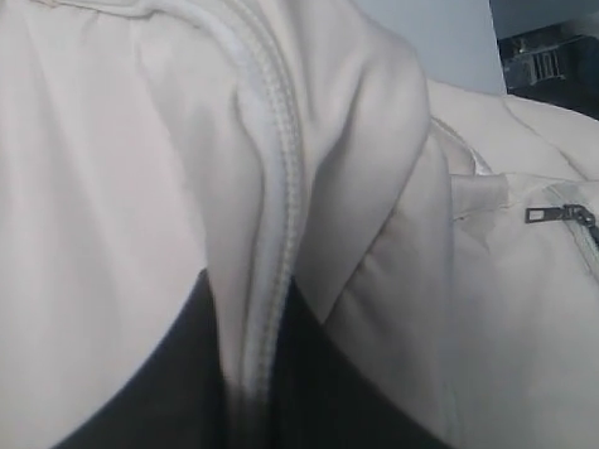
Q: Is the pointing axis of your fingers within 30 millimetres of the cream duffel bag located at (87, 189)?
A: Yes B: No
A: B
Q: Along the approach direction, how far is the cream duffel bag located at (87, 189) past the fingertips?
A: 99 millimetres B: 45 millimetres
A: A
